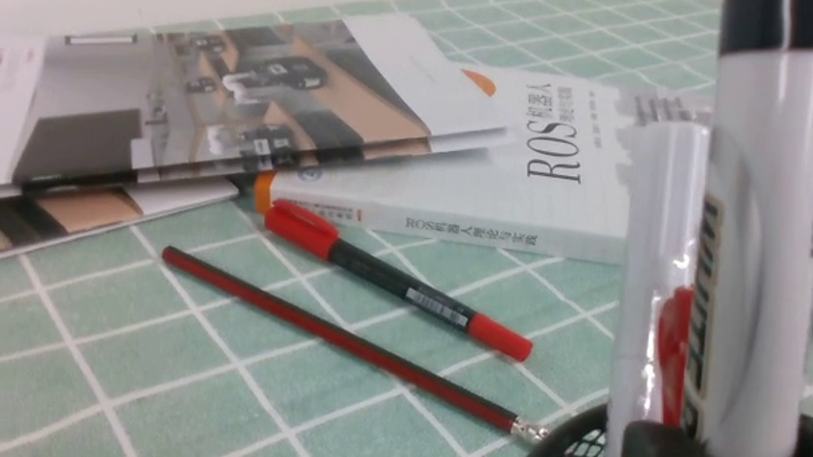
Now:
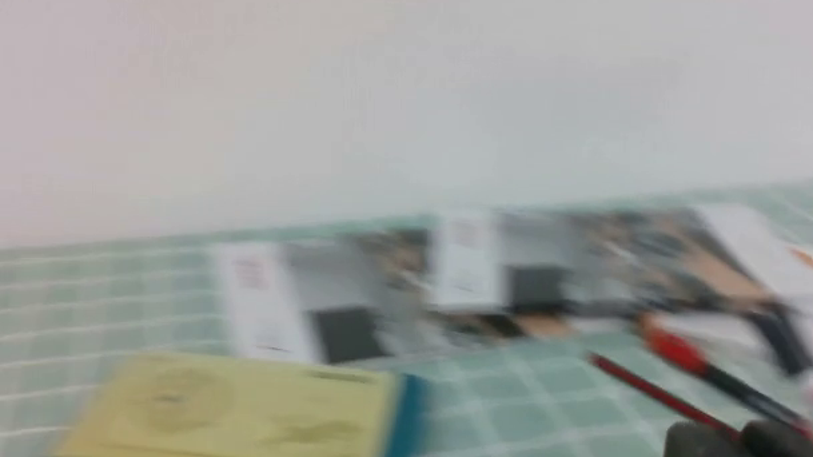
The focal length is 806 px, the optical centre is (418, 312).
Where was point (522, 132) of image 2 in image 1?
out of view
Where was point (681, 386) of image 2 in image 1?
[307, 286]
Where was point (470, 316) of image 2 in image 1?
out of view
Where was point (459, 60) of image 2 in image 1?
out of view
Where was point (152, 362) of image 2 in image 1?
out of view
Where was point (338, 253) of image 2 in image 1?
out of view
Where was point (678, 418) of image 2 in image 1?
[298, 342]
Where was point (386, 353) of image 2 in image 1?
out of view
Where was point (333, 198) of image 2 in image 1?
out of view
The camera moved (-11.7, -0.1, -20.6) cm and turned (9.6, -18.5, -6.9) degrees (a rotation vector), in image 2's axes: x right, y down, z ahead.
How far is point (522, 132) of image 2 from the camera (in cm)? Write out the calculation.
In image 1: out of view, so can't triangulate
Depth ≈ 79.2 cm
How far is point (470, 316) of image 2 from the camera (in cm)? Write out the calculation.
In image 1: out of view, so can't triangulate
Depth ≈ 65.2 cm
